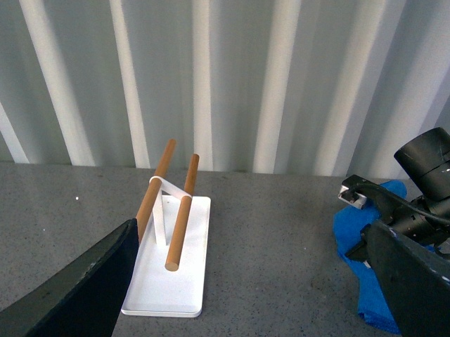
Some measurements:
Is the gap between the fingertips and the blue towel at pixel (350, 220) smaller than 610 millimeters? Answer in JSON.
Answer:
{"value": true}
